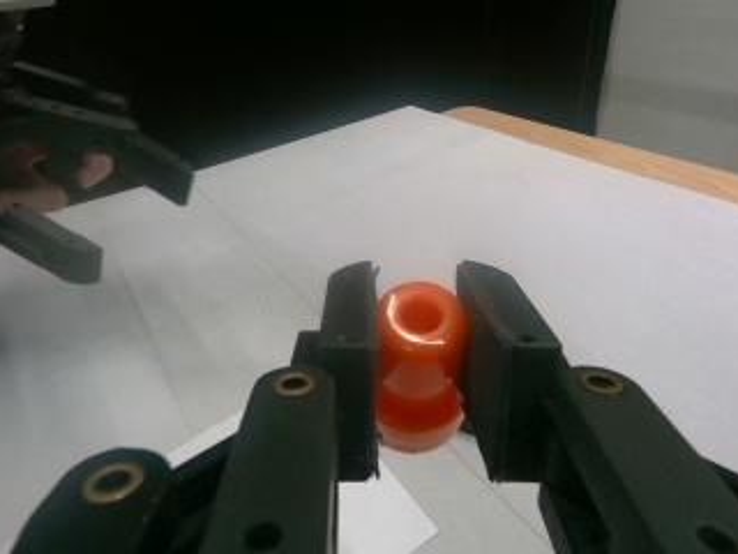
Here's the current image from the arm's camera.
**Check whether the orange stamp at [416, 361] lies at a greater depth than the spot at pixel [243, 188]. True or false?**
False.

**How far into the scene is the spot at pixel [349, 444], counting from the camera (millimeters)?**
Roughly 76 mm.

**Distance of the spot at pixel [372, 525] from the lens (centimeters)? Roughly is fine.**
Roughly 19 cm.

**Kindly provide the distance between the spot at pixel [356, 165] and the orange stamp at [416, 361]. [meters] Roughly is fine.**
Roughly 0.43 m.

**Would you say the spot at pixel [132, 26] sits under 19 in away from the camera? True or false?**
False.

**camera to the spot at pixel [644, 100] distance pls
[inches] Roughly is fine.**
Roughly 62 in.

